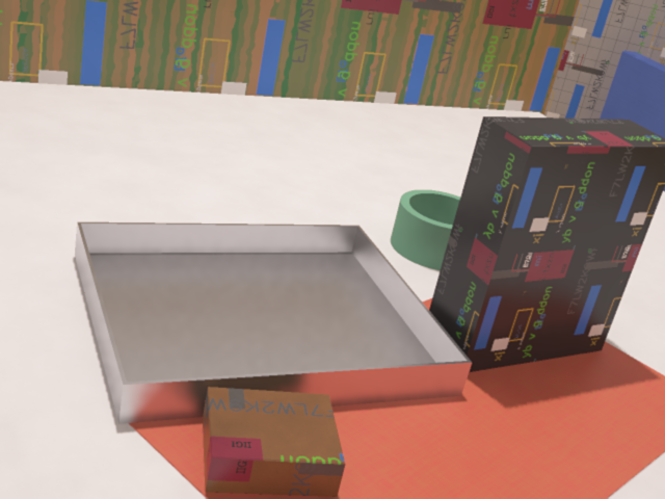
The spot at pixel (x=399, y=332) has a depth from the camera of 78.7cm.
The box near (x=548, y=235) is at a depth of 71.8cm.
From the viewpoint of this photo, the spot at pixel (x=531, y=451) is 67.5cm away.
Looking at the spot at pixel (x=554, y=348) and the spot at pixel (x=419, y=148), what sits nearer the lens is the spot at pixel (x=554, y=348).
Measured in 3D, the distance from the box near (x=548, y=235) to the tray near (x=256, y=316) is 25.0cm.
